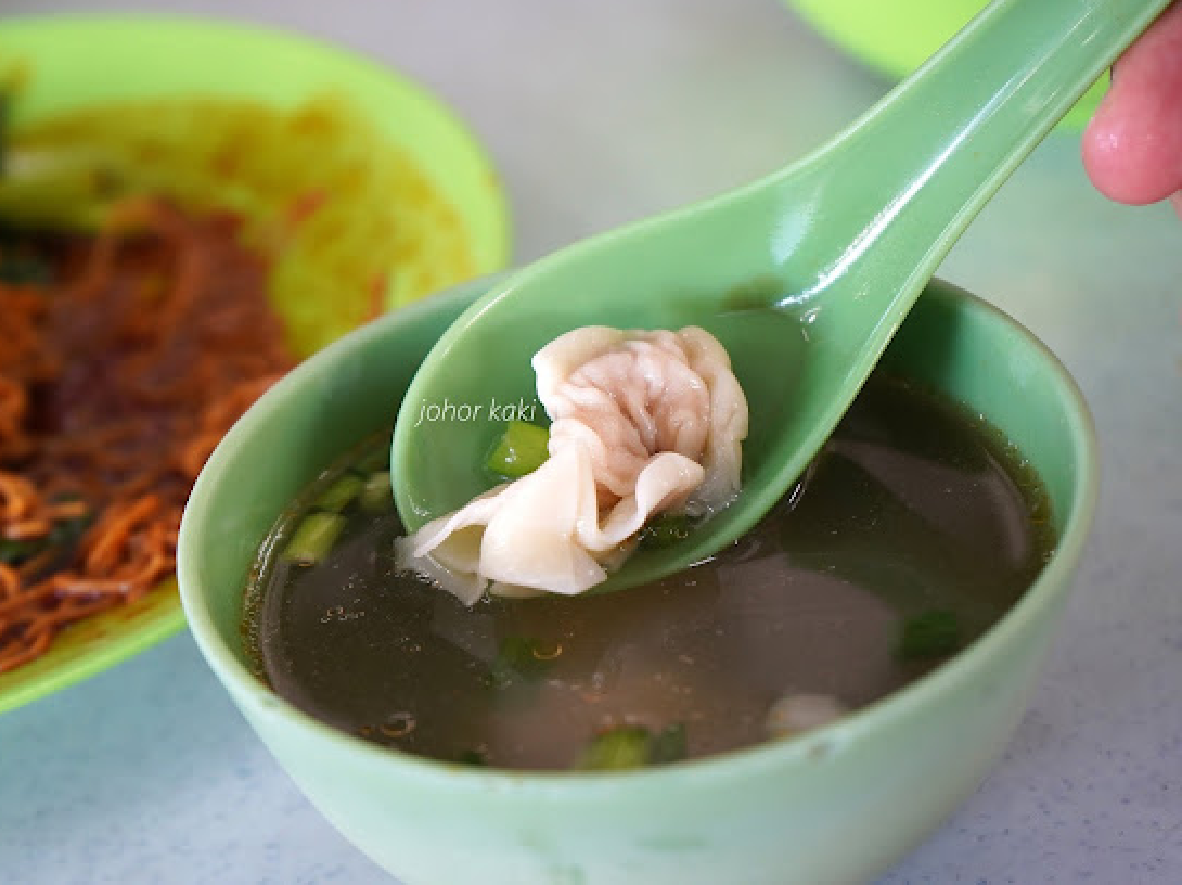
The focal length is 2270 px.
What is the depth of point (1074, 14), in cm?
30.4
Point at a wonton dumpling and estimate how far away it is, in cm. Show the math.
Pixel: (597, 463)
Endpoints: (450, 588), (727, 354)
Size in pixels = √((727 - 450)² + (588 - 354)²) = 363 px
True size ≈ 4.9 cm
Distance from the camera = focal length · true size / size in pixels = 2270 · 4.9 / 363 = 30.6 cm
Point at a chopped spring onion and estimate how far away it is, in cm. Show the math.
Pixel: (634, 749)
Endpoints: (575, 762), (684, 740)
Size in pixels = √((684 - 575)² + (762 - 740)²) = 111 px
True size ≈ 1.3 cm
Distance from the camera = focal length · true size / size in pixels = 2270 · 1.3 / 111 = 26.6 cm
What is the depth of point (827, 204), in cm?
31.8
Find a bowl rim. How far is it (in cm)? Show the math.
Pixel: (686, 771)
Endpoints: (191, 627), (1070, 582)
Size in pixels = √((1070 - 191)² + (627 - 582)²) = 880 px
True size ≈ 9.5 cm
Distance from the camera = focal length · true size / size in pixels = 2270 · 9.5 / 880 = 24.5 cm
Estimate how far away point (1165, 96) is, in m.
0.317
